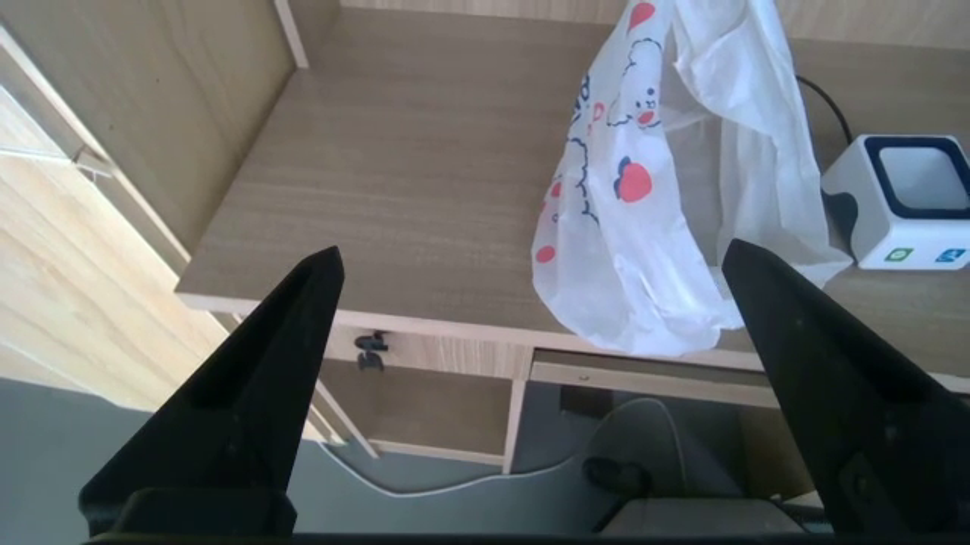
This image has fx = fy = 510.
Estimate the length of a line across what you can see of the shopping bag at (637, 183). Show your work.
Real span: about 24.4 cm
Endpoints: (541, 211), (810, 134)
Span in the image = sqrt((810 - 541)^2 + (211 - 134)^2) = 280 px
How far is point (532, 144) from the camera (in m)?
0.545
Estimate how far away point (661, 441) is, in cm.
106.5
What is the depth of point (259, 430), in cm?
8.9
